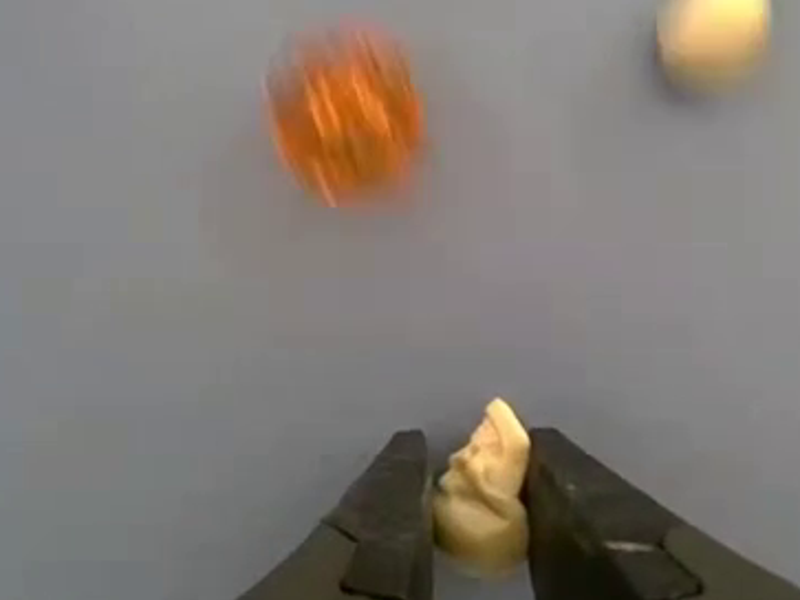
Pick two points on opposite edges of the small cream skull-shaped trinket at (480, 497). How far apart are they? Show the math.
Physical size ≈ 2.3 cm
Edge pixels: (479, 572), (483, 411)
Size in pixels = √((483 − 479)² + (572 − 411)²) = 161 px
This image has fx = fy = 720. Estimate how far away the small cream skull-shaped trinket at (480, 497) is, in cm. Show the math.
Distance = focal length × physical size / size in pixels = 720 × 2.3 / 161 = 10.3 cm
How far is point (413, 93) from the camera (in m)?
0.114
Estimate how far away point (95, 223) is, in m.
0.116
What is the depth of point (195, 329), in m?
0.115
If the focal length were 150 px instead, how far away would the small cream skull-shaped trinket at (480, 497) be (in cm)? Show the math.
Distance = focal length × physical size / size in pixels = 150 × 2.3 / 161 = 2.1 cm
